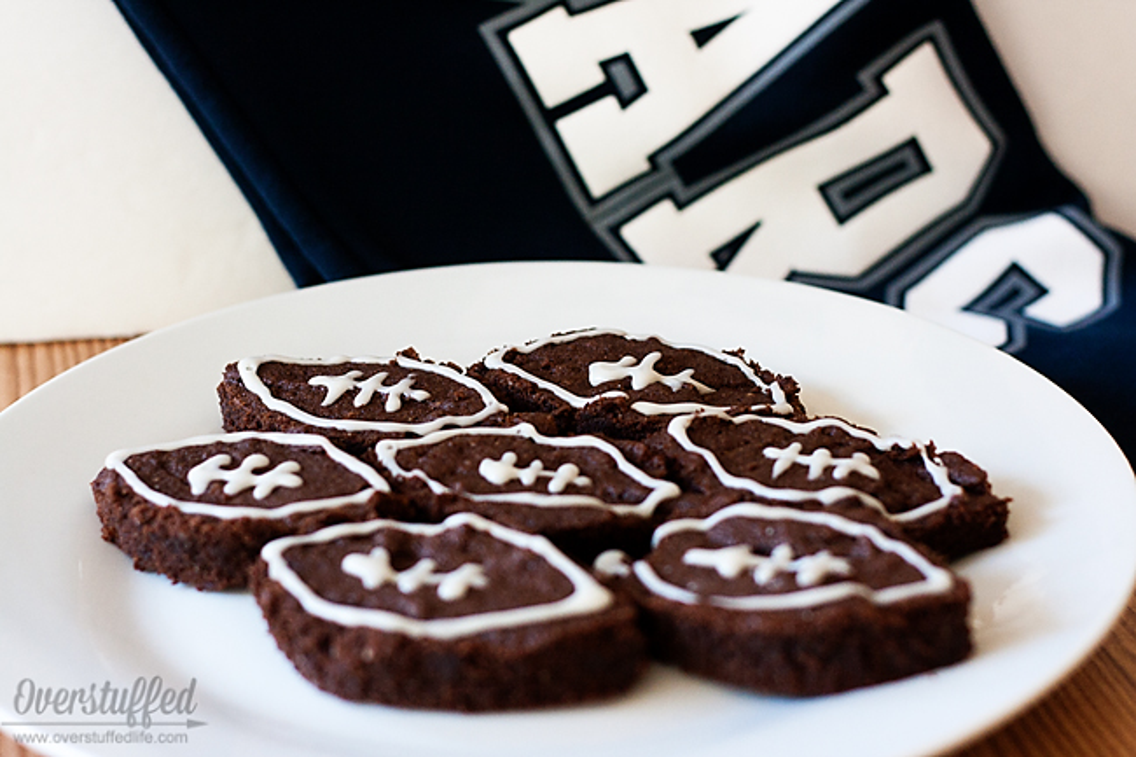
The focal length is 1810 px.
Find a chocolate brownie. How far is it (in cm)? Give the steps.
Position in the image: (446, 618)
Edge pixels: (254, 590), (642, 645)
Apparent span = sqrt((642 - 254)^2 + (645 - 590)^2) = 392 px
Actual span ≈ 7.2 cm
Depth = focal length * actual span / apparent span = 1810 * 7.2 / 392 = 33.2 cm
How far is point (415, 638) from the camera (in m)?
0.324
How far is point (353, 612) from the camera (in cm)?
33.0
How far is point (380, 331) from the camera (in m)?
0.471
